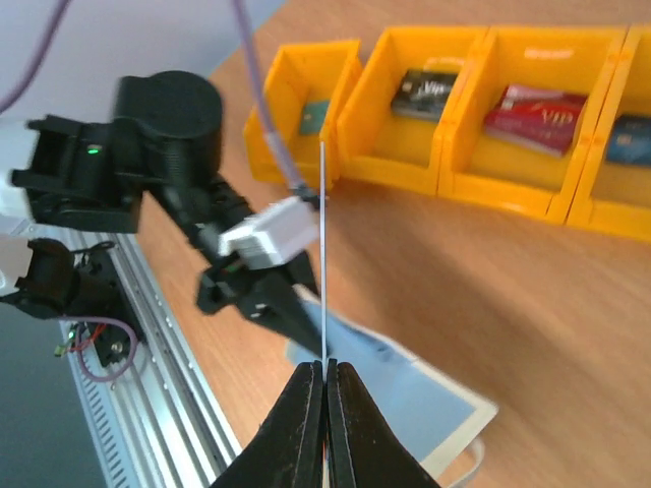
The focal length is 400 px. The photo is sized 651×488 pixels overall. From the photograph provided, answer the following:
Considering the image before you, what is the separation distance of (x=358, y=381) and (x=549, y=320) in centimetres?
34.6

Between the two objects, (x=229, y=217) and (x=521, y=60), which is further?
(x=521, y=60)

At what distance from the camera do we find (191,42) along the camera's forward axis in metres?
0.722

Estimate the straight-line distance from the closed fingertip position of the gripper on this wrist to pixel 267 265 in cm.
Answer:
17.0

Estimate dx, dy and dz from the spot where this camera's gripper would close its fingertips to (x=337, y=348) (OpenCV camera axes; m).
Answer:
(0.010, 0.044, 0.195)

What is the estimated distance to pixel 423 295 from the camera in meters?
0.413

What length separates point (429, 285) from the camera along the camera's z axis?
41.5 cm

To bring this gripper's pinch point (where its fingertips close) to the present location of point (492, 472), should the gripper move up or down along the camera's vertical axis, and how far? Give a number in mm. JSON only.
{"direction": "down", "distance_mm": 161}

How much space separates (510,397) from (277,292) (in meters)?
0.231

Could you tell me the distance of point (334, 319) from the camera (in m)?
0.297

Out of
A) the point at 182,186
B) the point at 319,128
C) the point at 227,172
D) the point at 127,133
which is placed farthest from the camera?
the point at 227,172

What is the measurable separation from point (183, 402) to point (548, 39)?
558 millimetres

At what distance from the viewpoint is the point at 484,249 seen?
40.6 centimetres

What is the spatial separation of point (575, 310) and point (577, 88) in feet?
0.775

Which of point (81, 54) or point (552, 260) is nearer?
point (552, 260)

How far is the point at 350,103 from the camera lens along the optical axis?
44.7 centimetres

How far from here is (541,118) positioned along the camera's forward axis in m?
0.418

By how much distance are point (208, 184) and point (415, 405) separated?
214mm

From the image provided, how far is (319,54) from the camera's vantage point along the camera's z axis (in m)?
0.512

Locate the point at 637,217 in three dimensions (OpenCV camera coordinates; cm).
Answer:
(25.9, -2.0, 32.6)

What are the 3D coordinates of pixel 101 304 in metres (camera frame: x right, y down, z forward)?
(-0.307, 0.088, 0.550)

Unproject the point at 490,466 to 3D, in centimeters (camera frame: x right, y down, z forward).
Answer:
(14.2, 19.1, 33.6)

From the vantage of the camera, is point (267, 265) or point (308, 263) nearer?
point (267, 265)

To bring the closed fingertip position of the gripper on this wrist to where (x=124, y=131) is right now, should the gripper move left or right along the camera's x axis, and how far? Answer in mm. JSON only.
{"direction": "left", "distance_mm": 128}

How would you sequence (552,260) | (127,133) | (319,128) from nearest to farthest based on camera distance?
1. (127,133)
2. (552,260)
3. (319,128)

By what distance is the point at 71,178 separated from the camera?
0.932 ft

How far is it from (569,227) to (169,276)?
49.3 centimetres
